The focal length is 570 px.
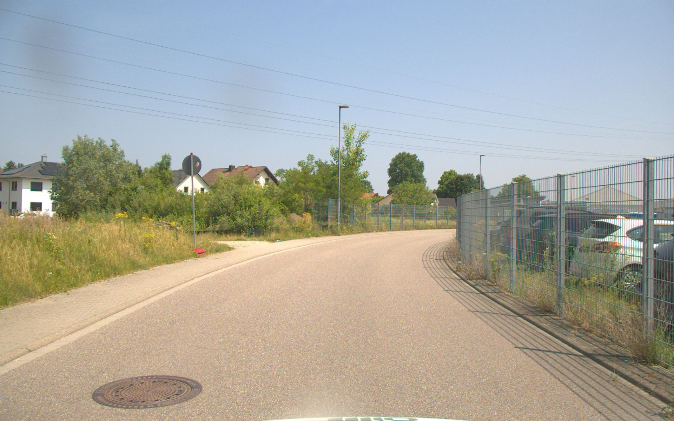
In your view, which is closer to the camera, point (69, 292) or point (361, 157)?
point (69, 292)

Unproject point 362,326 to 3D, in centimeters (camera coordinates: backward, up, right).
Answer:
(-749, -151, 26)

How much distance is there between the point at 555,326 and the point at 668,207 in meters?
2.55

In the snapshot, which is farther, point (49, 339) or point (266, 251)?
point (266, 251)

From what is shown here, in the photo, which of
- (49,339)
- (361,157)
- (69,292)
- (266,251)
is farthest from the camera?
(361,157)

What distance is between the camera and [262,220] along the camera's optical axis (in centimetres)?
2785

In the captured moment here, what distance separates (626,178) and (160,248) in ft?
38.4

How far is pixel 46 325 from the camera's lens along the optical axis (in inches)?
269

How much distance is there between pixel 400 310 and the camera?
8.78m

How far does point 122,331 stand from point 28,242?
4915 mm

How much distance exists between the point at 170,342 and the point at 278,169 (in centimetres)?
3084

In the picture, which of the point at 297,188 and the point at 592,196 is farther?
the point at 297,188

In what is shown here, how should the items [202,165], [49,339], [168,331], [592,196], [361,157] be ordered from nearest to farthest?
[49,339], [168,331], [592,196], [202,165], [361,157]

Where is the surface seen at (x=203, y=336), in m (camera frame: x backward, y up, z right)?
(-6.67, -1.46, -1.64)

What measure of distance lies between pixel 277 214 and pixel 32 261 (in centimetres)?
1931

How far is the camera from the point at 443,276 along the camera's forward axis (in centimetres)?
1379

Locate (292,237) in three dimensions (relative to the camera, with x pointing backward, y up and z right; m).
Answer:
(-28.01, -1.43, -2.48)

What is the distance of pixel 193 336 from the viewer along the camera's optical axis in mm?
6583

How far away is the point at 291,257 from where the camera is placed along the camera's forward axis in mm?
17780

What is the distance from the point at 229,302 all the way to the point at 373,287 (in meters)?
3.43

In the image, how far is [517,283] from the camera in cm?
1103

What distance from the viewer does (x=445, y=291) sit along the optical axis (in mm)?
11225

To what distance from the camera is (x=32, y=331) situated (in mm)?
6399
